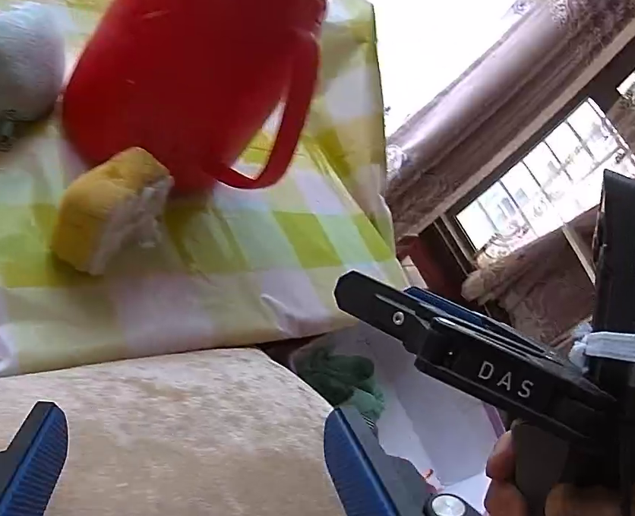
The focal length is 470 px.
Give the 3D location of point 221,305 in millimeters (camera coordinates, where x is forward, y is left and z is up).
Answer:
(281, 59, -29)

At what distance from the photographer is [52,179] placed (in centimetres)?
24.3

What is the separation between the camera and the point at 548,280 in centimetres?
207.2

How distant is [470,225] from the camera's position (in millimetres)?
2410

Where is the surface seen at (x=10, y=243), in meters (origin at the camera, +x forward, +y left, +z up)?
(0.200, 0.154, 0.009)

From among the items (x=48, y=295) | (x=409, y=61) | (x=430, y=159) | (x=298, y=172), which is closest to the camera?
(x=48, y=295)

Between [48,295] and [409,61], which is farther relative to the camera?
[409,61]

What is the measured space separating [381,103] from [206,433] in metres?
0.431

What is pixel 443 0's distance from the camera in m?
1.093

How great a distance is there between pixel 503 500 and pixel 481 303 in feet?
6.905

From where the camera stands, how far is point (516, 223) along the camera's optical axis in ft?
7.221

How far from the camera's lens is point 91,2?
41.2 centimetres

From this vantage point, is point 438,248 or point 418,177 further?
point 438,248

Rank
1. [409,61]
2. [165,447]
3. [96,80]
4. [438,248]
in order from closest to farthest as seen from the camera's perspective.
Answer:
1. [165,447]
2. [96,80]
3. [409,61]
4. [438,248]

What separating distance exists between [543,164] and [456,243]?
620 mm

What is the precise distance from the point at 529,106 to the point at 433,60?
0.344m

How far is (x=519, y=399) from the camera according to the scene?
0.502 ft

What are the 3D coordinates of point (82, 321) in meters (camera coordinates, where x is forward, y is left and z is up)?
(0.206, 0.114, -0.031)

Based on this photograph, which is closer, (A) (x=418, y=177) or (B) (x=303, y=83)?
(B) (x=303, y=83)

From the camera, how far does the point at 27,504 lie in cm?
6.8

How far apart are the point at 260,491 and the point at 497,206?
7.855ft

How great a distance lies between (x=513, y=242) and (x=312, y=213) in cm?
197.6

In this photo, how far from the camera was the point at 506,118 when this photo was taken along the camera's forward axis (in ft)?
4.471
